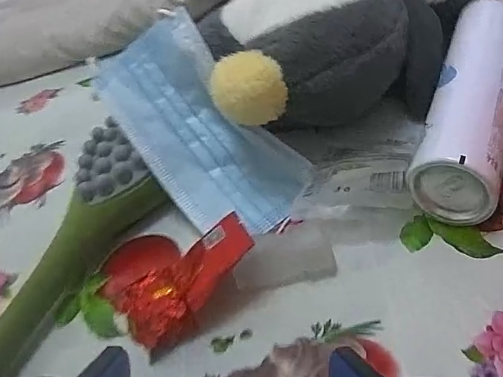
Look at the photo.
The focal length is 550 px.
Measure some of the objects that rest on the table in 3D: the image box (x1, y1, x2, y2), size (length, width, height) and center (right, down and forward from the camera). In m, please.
red candy wrapper: [115, 214, 253, 352]; [0.094, 0.048, 0.028]; [-0.037, 0.064, 0.343] m

